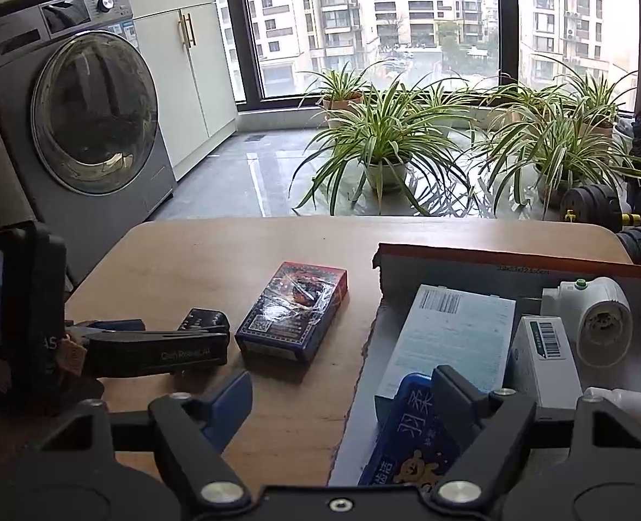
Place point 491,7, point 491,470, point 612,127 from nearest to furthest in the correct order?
1. point 491,470
2. point 612,127
3. point 491,7

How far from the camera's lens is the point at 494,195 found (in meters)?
1.049

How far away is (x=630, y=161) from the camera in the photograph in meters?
0.887

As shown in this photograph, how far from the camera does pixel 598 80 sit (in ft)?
4.206

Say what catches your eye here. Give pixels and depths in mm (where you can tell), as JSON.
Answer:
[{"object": "teal bandage carton", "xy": [447, 337], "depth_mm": 238}, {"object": "white carton", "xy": [546, 359], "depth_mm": 180}, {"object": "blue packet", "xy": [409, 440], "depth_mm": 168}, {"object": "orange-rimmed cardboard box", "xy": [502, 257], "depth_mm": 271}, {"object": "charger", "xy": [205, 321]}, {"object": "white adapter", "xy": [595, 321], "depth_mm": 221}]

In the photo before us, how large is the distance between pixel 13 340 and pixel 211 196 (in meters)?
1.324

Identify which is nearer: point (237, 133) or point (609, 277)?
point (609, 277)

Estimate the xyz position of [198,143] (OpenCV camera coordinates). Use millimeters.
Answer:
(-514, -493, 1607)

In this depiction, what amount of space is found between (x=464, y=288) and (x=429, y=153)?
881 mm

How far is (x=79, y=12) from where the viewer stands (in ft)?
2.766

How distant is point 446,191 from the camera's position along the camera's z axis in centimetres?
109.4

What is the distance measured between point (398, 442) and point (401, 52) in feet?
5.828

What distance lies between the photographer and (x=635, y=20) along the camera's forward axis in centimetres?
112.2

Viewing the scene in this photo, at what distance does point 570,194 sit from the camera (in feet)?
2.795

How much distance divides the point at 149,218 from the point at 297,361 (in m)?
1.226

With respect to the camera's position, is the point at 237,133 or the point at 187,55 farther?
the point at 237,133

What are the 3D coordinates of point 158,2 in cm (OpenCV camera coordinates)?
(-60.6, -95.2, 119.6)

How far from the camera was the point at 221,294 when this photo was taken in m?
0.361
